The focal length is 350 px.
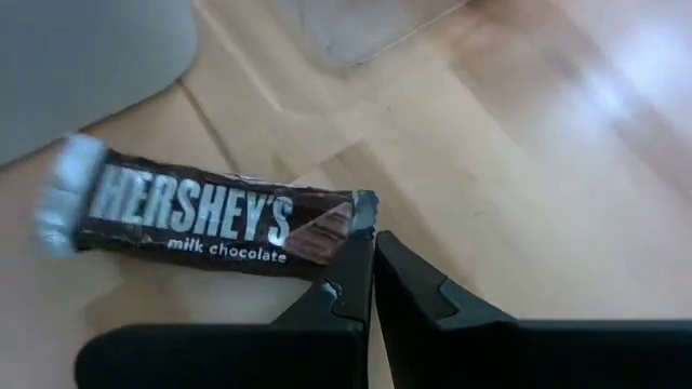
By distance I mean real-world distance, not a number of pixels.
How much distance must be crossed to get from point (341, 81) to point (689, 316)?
0.451 feet

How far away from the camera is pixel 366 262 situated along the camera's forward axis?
0.277 feet

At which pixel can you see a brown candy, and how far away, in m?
[205,215], 0.100 m

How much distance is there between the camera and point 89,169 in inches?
3.97

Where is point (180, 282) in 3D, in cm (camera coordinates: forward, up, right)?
(10.5, -2.7, -4.9)

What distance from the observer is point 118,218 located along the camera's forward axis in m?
0.097

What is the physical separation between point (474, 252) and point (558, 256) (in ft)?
0.093

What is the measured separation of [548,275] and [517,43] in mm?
89

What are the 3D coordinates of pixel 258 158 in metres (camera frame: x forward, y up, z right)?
(0.118, 0.012, -0.028)

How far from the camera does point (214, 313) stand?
4.06 inches

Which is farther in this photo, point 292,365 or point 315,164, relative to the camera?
point 315,164

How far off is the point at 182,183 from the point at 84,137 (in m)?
0.035

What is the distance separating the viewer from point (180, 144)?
117mm

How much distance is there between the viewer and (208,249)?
98 millimetres

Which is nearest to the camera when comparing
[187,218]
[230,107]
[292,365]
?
[292,365]

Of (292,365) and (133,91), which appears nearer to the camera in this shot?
(292,365)

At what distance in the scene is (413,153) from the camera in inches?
4.78

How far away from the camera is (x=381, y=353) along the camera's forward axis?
0.103m
